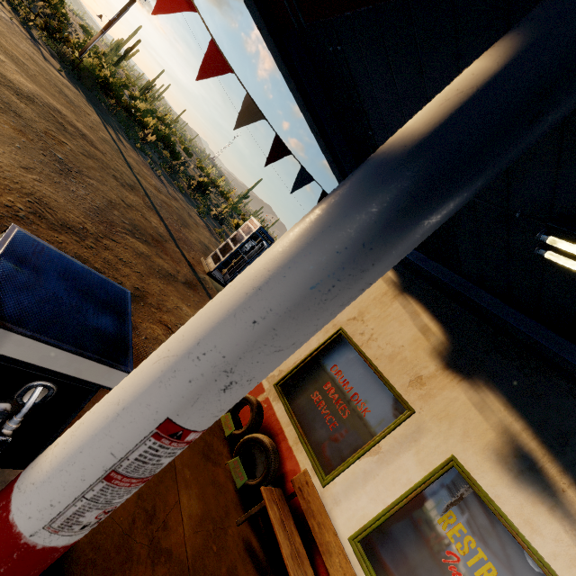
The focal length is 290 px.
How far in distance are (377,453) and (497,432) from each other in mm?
1377

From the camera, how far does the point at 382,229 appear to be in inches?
27.5

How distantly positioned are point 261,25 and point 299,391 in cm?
483

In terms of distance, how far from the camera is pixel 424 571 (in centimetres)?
297

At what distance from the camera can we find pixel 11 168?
511 cm

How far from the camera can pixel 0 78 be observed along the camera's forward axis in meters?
7.55

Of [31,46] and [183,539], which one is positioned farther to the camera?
[31,46]

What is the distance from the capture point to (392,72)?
2.42 m

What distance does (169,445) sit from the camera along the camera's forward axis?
30.5 inches

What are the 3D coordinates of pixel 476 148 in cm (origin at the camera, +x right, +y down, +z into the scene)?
(45, -33, 68)

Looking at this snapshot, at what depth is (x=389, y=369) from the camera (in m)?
4.18

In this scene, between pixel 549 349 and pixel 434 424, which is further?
pixel 434 424

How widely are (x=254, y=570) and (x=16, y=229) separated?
4050mm

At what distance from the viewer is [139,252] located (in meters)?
7.04

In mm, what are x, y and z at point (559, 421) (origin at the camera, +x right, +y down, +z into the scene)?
(2817, 1388, 2990)

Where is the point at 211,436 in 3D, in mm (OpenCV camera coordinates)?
(-1141, 2234, 4320)

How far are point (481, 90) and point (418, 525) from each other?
409 cm

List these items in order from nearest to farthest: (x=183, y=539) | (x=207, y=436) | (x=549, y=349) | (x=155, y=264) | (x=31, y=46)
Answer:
(x=183, y=539)
(x=549, y=349)
(x=207, y=436)
(x=155, y=264)
(x=31, y=46)

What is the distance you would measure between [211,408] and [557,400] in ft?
13.0

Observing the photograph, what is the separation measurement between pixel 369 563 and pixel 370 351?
8.09 feet

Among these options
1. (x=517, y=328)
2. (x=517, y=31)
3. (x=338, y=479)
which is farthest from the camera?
(x=338, y=479)

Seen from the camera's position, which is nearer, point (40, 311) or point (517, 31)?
point (517, 31)

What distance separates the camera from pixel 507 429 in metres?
3.17
